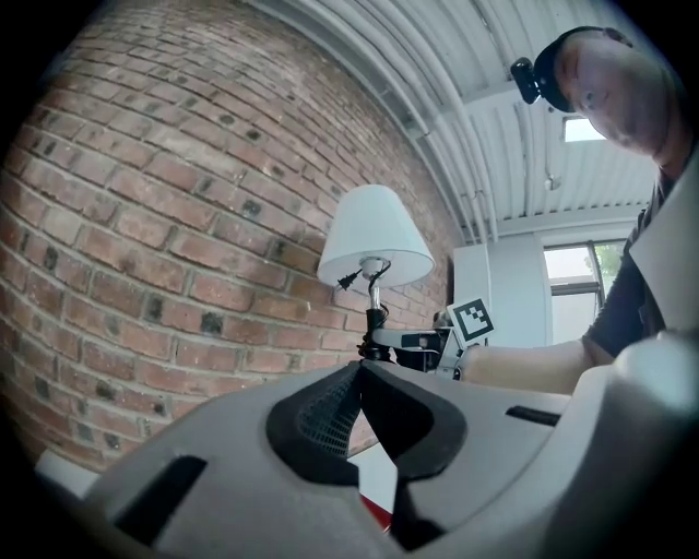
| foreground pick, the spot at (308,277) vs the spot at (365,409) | spot at (365,409) |
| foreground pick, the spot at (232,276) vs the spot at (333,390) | spot at (333,390) |
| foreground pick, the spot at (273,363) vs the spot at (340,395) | spot at (340,395) |
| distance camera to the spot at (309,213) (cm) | 39 |
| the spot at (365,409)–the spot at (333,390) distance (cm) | 4 |
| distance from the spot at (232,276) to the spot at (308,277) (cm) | 17 |
